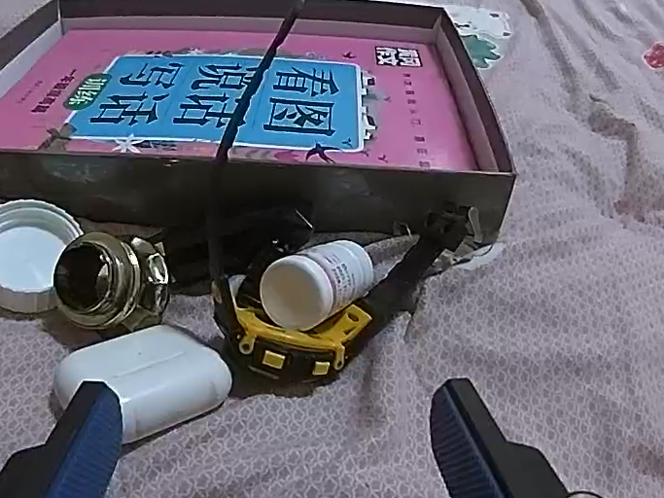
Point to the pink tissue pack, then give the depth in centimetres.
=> not found
Locate the yellow-and-black watch with one point.
=> (289,336)
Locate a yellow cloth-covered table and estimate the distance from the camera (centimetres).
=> no yellow cloth-covered table in this image
Estimate the small white bottle's real width, not how big it looks in the image. Use centimetres. Digits only.
=> 2.5
